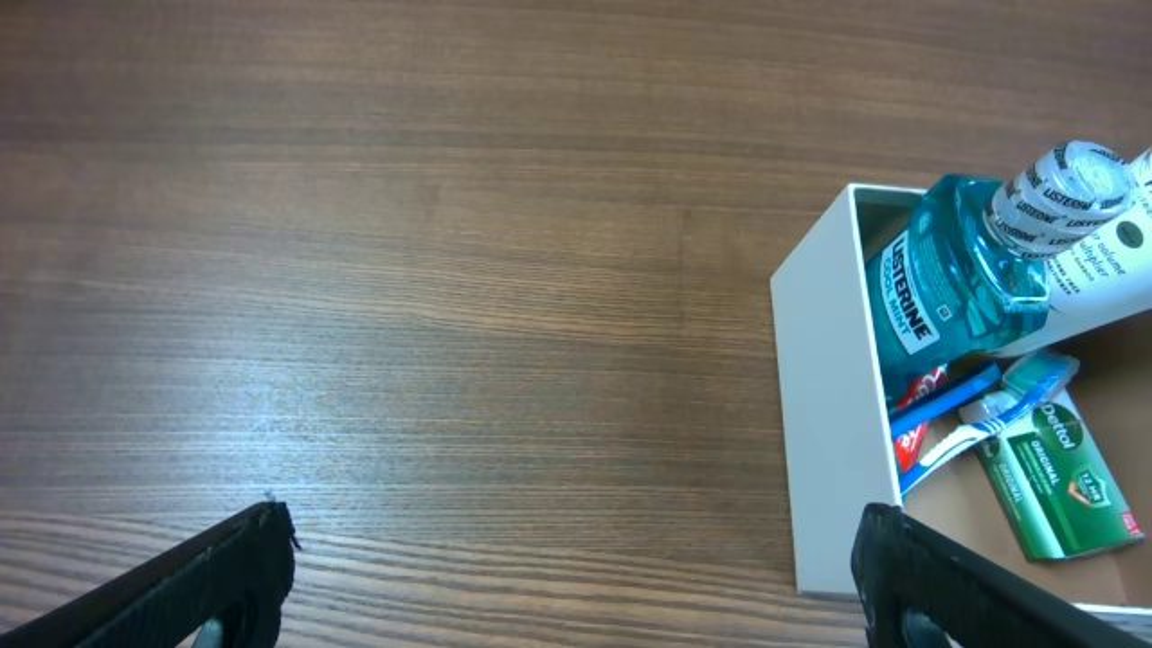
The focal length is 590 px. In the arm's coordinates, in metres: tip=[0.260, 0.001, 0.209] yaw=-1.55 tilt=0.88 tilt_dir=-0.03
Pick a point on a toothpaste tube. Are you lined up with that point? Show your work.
Toothpaste tube: pixel (929, 380)
Going straight down, the gripper lands at: (545, 569)
Gap right in the image: about 0.203 m
Gap up in the image: about 0.096 m
Image right, in the arm's axes = (cos(yaw), sin(yaw)) = (cos(-1.55), sin(-1.55)) = (0.021, -1.000)
Image up, in the arm's axes = (-sin(yaw), cos(yaw)) = (1.000, 0.021)
Move = gap right * image right + gap up * image up = 0.203 * (0.021, -1.000) + 0.096 * (1.000, 0.021) = (0.100, -0.201) m
New position = tip + move = (0.260, 0.001) + (0.100, -0.201) = (0.360, -0.200) m
Distance to move = sqrt(0.100^2 + (-0.201)^2) = 0.225 m
Lined up (within 0.02 m)? 0.225 >= 0.02, so no
